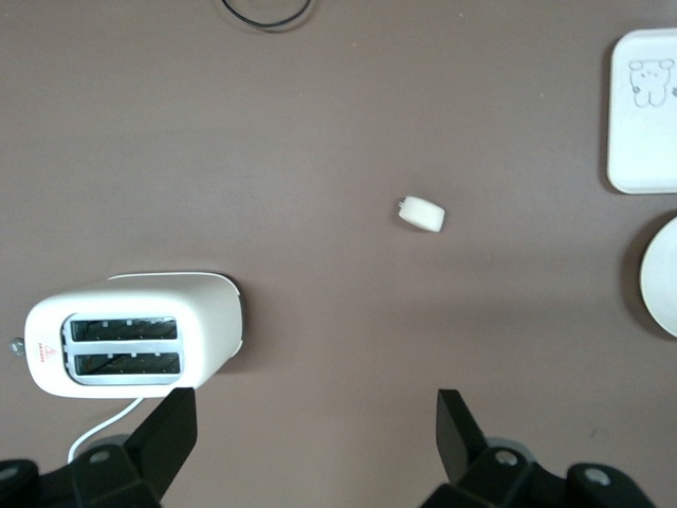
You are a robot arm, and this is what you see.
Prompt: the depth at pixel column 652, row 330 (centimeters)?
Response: 60.5 cm

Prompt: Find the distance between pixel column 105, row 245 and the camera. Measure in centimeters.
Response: 62.7 cm

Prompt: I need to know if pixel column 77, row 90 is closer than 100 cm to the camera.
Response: Yep

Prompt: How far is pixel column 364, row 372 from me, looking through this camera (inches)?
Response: 24.7 in

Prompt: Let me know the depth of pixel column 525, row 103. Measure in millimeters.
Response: 583 mm

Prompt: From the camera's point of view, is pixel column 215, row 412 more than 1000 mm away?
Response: Nope

